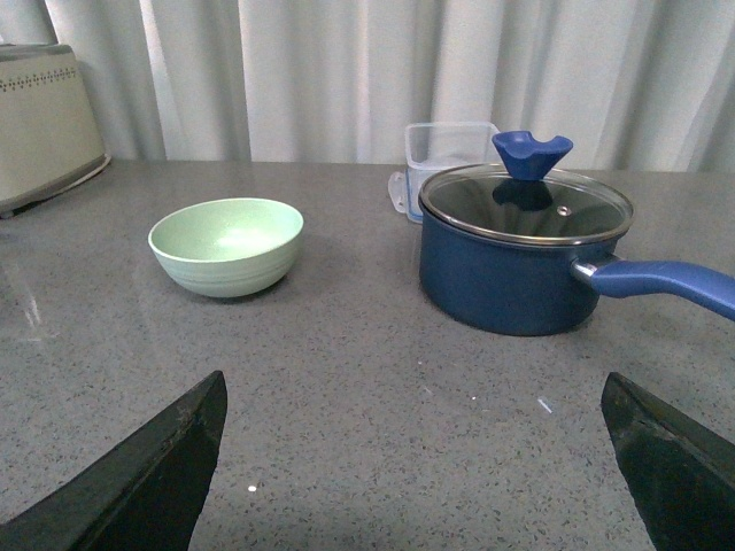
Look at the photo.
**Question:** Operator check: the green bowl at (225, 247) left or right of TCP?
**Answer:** Left.

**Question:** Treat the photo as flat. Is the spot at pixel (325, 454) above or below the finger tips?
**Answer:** Below.

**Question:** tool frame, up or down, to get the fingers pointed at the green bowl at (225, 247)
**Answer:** Down.

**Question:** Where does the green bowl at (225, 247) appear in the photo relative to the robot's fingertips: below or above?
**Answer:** Above.

